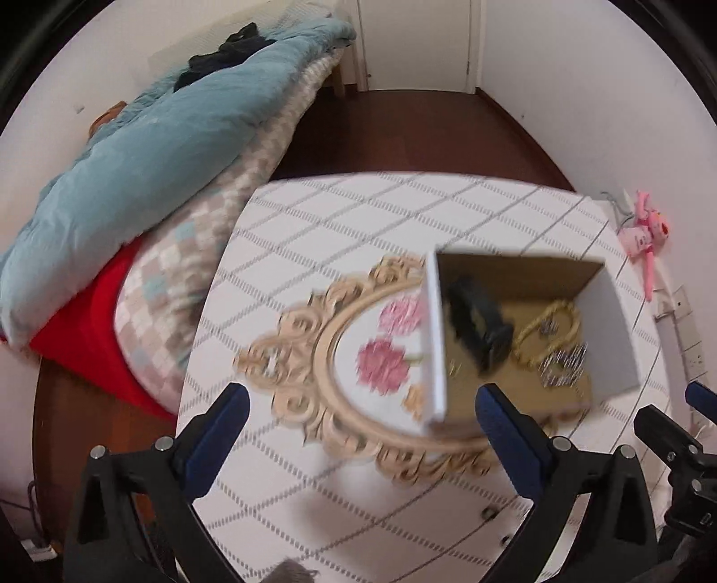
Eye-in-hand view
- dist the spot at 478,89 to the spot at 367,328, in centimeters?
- About 232.7 cm
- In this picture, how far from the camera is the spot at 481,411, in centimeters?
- About 9.5 cm
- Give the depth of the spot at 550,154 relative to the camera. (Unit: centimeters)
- About 95.8 cm
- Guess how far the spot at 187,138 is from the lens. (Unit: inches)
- About 11.0 in
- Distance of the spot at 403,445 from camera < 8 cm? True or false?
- False
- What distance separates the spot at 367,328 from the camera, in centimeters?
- About 24.2 cm
